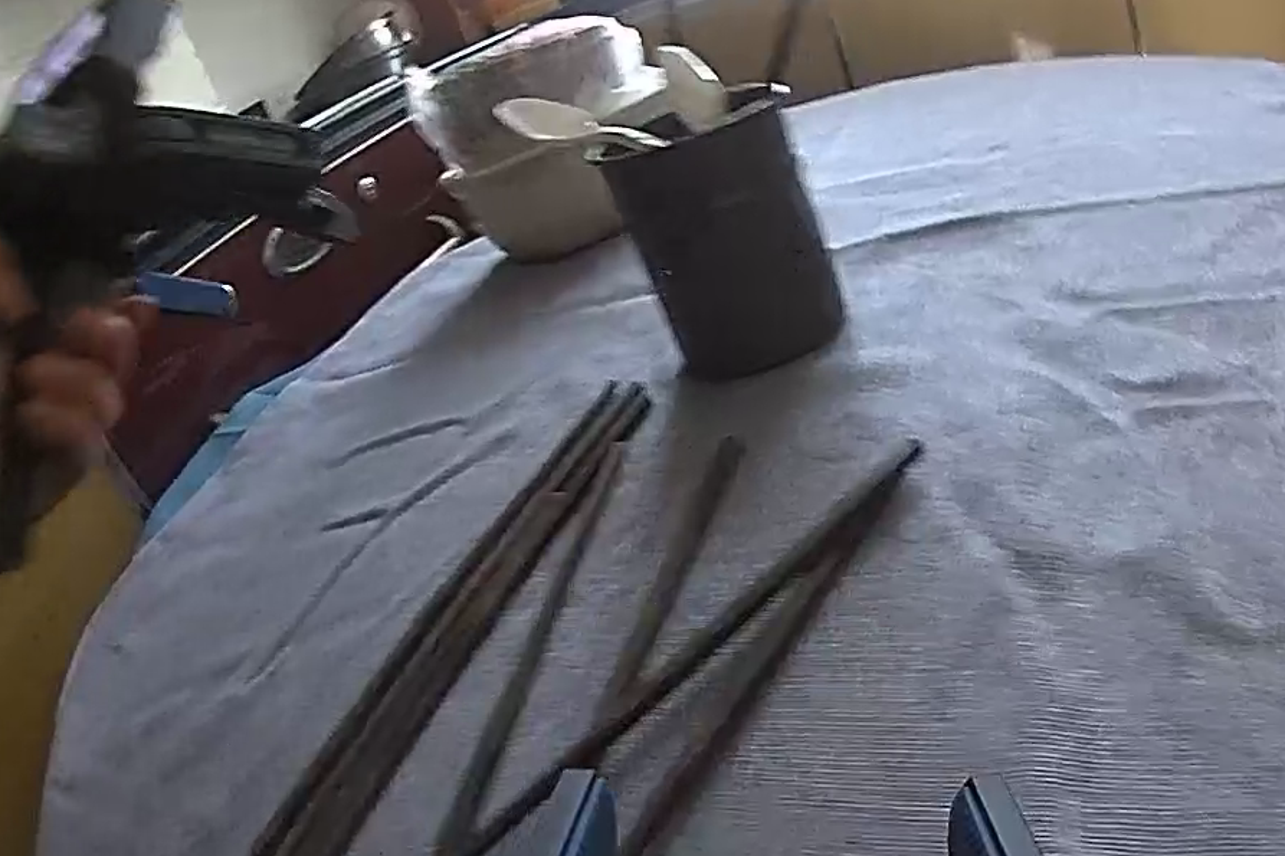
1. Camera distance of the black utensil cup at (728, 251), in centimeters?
31.4 centimeters
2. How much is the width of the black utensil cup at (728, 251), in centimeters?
6.9 centimeters
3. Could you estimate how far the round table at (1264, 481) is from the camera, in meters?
0.215 meters
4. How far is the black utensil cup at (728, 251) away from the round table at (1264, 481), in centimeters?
20.3 centimeters
